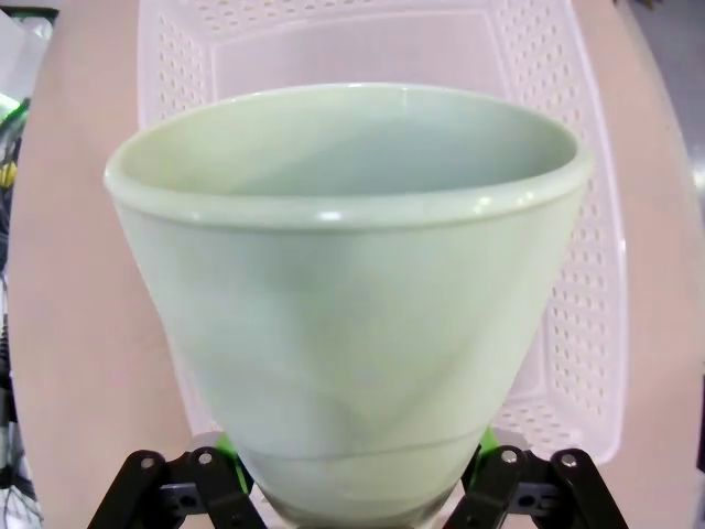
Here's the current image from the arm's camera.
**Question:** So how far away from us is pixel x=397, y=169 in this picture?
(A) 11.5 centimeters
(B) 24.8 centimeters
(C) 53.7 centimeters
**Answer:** A

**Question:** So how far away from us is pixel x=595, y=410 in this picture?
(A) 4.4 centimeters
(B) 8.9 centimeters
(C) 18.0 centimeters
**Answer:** C

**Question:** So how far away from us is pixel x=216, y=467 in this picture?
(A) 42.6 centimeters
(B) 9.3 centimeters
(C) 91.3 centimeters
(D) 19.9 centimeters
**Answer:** B

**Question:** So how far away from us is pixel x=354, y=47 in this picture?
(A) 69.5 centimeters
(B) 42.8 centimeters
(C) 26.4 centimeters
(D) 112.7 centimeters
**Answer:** C

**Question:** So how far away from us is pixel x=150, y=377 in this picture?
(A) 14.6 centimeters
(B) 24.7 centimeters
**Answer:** B

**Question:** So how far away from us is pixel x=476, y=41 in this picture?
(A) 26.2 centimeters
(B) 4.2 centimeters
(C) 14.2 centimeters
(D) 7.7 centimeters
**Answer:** A

